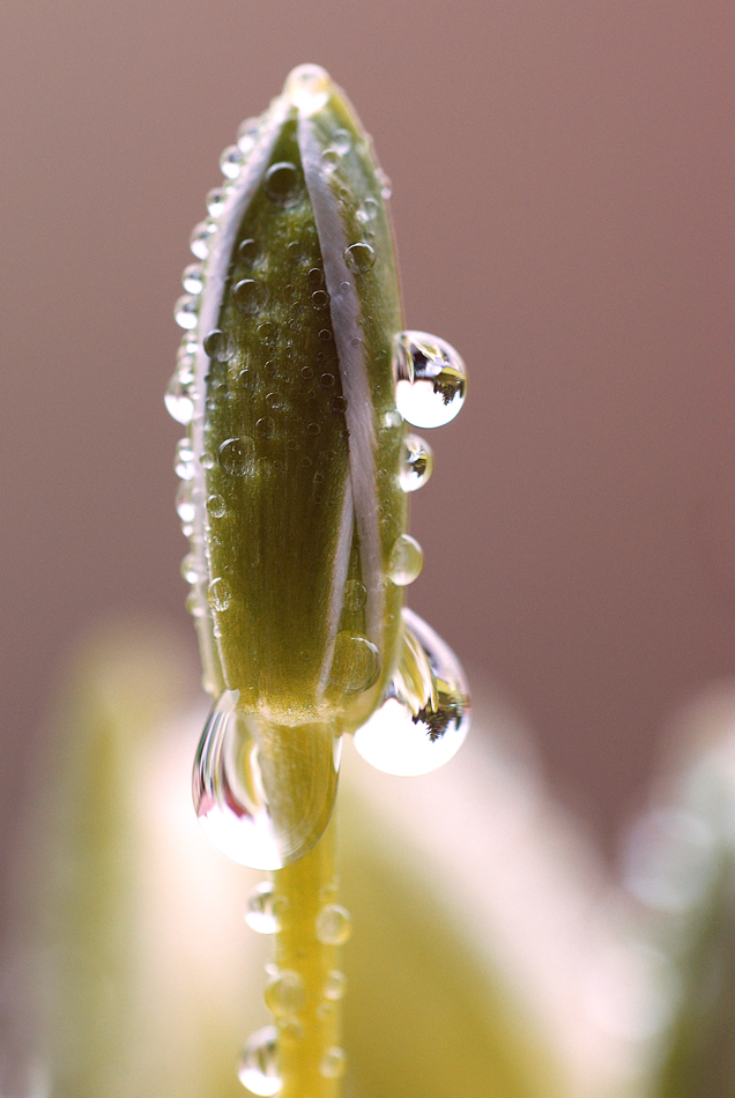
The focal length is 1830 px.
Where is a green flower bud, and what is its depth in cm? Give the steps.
Position in the image: (305, 476)
Endpoints: (305, 66), (305, 852)
Apparent size = 852 - 66 = 786 px
Real size ≈ 1.8 cm
Depth = focal length * real size / apparent size = 1830 * 1.8 / 786 = 4.2 cm
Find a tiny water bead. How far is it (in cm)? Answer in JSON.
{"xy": [418, 707], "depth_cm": 4.6}
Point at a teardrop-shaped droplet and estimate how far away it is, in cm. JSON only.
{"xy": [262, 785], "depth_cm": 4.5}
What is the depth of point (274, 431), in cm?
4.0
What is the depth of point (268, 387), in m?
0.041
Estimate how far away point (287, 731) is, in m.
0.044
